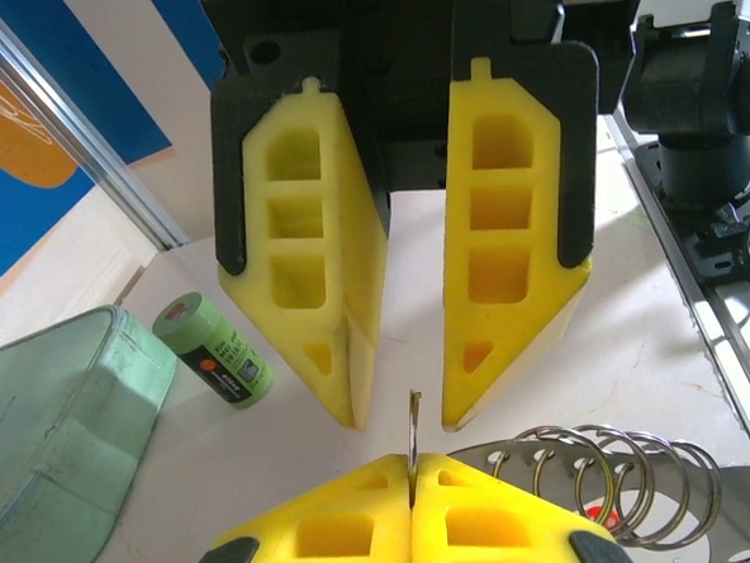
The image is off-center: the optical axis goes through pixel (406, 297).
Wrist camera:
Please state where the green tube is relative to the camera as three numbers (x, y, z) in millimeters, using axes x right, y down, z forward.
-162, 47, 417

